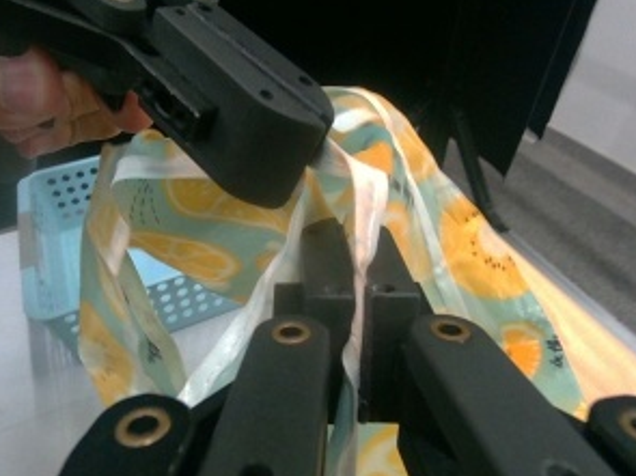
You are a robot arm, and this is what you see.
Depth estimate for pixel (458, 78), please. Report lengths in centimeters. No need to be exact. Around 146 centimeters.
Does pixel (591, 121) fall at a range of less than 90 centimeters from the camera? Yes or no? No.
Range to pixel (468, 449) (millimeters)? Around 53 millimeters.
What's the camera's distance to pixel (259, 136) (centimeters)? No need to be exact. Around 9 centimeters.
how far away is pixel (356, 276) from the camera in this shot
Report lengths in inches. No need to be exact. Around 3 inches.
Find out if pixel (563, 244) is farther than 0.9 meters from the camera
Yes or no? Yes.
